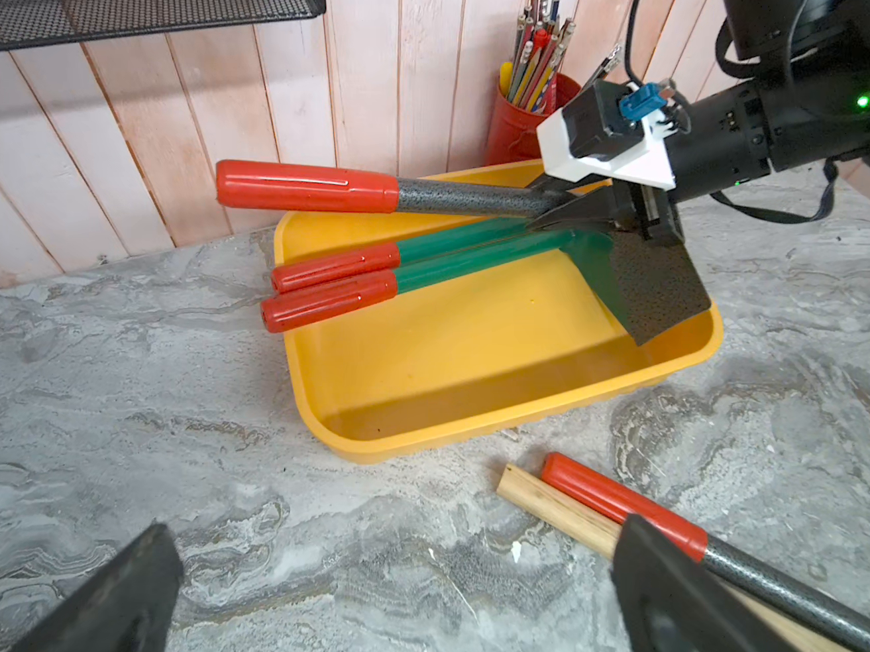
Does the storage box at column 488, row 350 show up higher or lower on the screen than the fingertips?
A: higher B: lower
A

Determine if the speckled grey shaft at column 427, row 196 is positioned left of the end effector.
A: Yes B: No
B

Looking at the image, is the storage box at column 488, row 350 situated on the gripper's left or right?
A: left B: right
B

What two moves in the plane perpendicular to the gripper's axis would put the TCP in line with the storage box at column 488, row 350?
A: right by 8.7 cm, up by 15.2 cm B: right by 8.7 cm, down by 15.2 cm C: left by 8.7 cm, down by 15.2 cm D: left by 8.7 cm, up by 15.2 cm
B

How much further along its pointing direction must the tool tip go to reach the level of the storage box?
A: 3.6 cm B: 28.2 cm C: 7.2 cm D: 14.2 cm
B

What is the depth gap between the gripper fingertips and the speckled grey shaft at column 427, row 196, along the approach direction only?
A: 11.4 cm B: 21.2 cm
B

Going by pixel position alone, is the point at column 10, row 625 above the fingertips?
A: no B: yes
A

